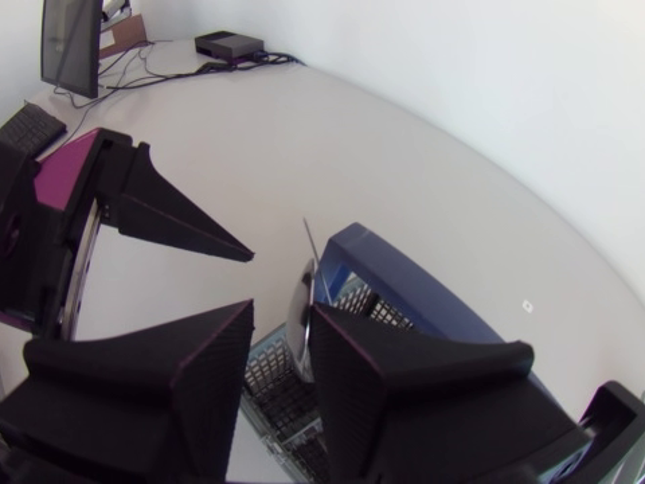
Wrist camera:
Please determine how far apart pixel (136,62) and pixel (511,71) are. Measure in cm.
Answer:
Approximately 112.2 centimetres.
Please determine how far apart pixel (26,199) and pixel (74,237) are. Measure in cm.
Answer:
Approximately 4.0 centimetres.
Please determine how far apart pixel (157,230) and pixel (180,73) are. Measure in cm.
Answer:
Approximately 80.5 centimetres.
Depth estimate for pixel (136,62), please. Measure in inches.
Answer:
Approximately 31.3 inches.
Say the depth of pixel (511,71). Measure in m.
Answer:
Approximately 0.420 metres.
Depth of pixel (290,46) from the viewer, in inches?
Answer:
Approximately 29.5 inches.
